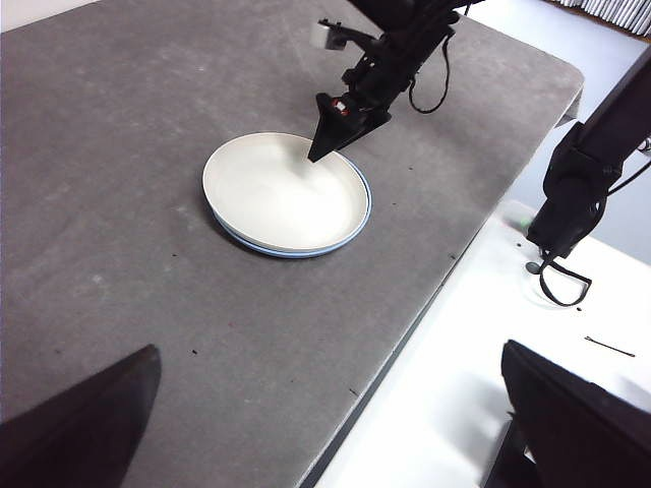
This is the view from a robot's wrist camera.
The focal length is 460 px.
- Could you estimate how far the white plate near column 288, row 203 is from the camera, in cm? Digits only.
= 58.3
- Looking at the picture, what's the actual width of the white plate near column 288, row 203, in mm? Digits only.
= 200
